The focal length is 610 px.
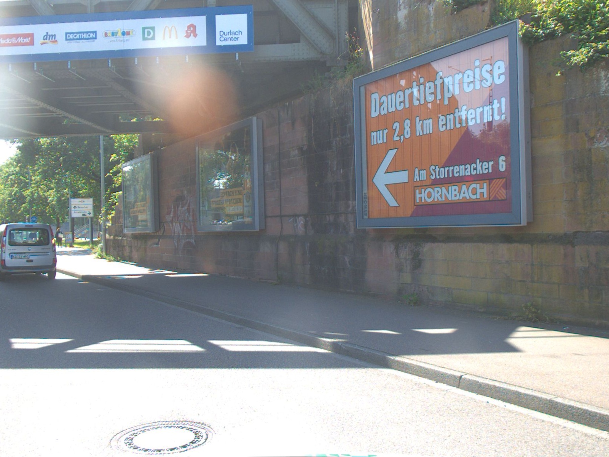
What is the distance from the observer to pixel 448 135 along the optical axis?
10.1 metres

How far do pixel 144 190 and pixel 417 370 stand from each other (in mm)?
19321

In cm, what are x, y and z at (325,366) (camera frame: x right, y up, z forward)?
(25, -158, 737)

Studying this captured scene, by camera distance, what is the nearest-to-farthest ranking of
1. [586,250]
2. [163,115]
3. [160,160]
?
1. [586,250]
2. [163,115]
3. [160,160]

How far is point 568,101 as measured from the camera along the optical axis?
8.52 metres

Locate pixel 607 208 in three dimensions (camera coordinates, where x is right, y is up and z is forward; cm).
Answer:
(397, 25, 810)

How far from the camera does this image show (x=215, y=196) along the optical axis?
1811cm

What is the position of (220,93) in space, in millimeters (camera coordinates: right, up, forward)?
(-2488, 3840, 18264)

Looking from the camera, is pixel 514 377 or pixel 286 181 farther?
pixel 286 181

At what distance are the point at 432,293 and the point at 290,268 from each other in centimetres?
479

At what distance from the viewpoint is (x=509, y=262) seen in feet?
30.5

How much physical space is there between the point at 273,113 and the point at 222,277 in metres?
4.95

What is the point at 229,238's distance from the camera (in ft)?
59.0

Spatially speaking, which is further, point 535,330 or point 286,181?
point 286,181

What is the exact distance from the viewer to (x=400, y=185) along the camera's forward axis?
1110cm

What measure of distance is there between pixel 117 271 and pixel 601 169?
19.4m

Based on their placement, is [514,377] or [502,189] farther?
[502,189]

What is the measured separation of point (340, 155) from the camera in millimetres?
13072

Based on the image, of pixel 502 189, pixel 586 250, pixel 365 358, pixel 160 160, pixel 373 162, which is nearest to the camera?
pixel 365 358

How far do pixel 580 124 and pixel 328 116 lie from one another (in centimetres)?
609

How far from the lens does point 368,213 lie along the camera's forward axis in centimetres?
1194

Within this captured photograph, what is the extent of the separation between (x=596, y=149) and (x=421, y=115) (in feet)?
10.3

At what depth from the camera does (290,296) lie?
13.6 meters
